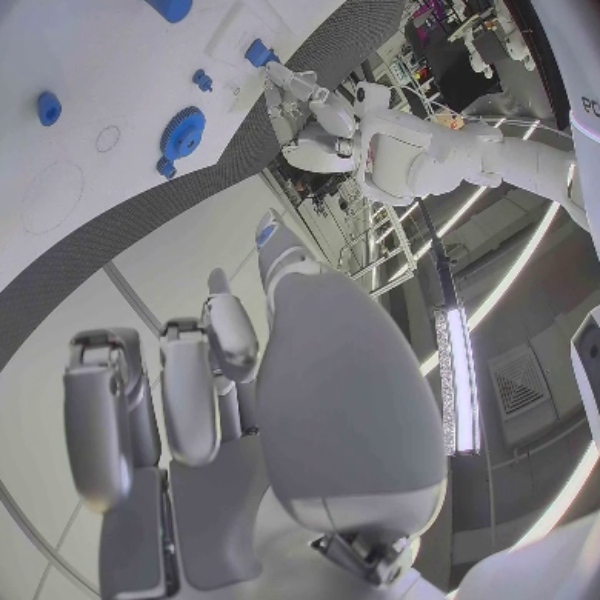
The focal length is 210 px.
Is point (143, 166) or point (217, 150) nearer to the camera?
point (143, 166)

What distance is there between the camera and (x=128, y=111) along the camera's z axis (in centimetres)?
11.2

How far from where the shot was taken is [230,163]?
17.52 inches

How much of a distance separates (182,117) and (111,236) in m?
0.174

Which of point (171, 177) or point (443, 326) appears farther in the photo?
point (443, 326)

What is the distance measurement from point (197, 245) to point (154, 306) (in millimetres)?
385

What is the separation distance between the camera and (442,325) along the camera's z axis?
1.929ft

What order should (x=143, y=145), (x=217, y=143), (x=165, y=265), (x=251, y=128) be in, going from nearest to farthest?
(x=143, y=145) → (x=217, y=143) → (x=251, y=128) → (x=165, y=265)

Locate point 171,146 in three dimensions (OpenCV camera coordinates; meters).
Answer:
(-0.142, -0.143, 0.183)

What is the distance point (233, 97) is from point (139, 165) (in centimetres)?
14.8

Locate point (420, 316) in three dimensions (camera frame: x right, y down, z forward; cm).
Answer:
(145.8, 14.3, 227.9)

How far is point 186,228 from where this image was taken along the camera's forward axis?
42.22 inches

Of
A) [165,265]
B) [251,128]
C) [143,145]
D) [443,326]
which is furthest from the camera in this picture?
[165,265]

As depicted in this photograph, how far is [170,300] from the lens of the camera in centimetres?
97.2

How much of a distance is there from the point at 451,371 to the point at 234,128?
732mm

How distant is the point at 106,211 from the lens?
175mm

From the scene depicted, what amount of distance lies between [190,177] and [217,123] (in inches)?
4.35

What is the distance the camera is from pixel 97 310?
685 mm

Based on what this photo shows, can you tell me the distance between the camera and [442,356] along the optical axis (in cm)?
54.9

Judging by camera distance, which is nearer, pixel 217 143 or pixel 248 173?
pixel 217 143

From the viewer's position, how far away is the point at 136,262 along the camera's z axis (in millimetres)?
857

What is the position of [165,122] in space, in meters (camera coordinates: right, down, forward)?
(-0.139, -0.156, 0.161)

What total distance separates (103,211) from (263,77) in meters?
0.258
